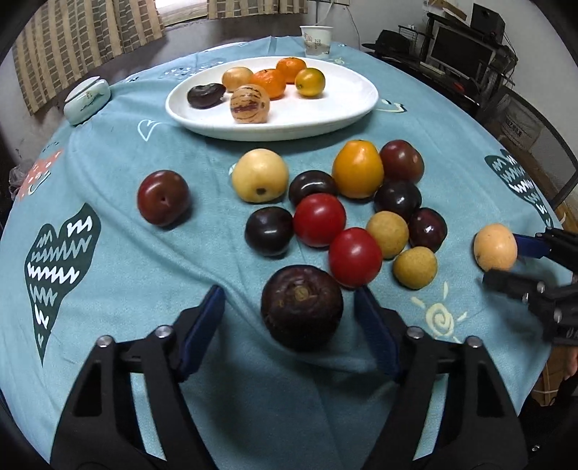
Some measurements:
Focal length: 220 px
1. Figure out whether the white oval plate at <325, 119> or the lone dark red plum at <163, 198> is nearer the camera.
Looks like the lone dark red plum.
2. Find the depth of the dark purple-brown fruit at <302, 307>.
0.10 metres, roughly.
3. Depth estimate for the spot at pixel <198, 260>, please.
That's 0.13 metres.
4. The teal cloth at <108, 289> or the paper cup at <316, 41>: which one is farther away from the camera?
That would be the paper cup.
5. closest to cam between the spot at pixel <132, 362> and the spot at pixel <345, 354>?
The spot at pixel <132, 362>, it seems.
6. What's the depth of the spot at pixel <352, 393> in this frame?
The spot at pixel <352, 393> sits about 0.09 metres away.
7. does the camera sit more than 0.3 metres from the spot at pixel <255, 316>
Return a boolean.
False
8. What's the distance to the spot at pixel <352, 239> from the camera position?
0.11 metres or so.
